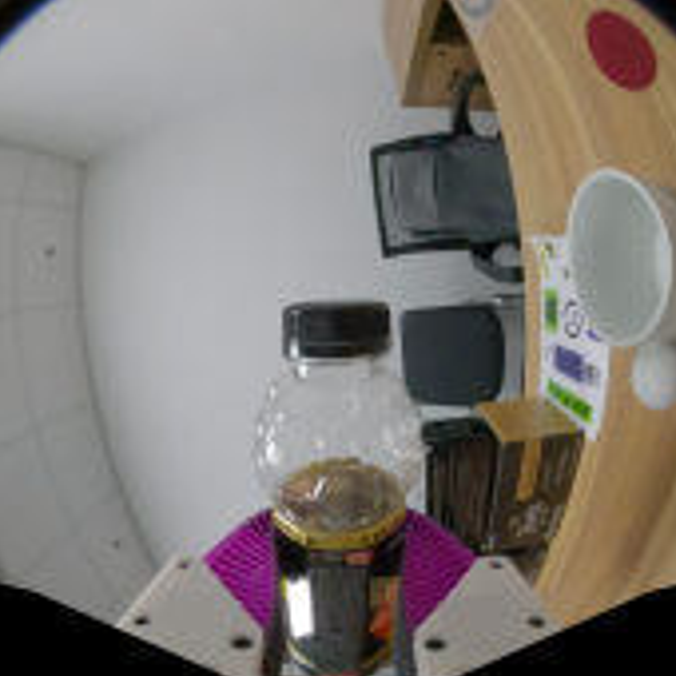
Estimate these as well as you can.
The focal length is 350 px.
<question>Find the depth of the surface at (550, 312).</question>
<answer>About 34.1 centimetres.</answer>
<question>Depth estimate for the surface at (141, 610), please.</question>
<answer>About 5.7 centimetres.</answer>
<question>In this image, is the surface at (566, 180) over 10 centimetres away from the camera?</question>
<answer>Yes.</answer>
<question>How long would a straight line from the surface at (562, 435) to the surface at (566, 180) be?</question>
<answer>About 25.1 centimetres.</answer>
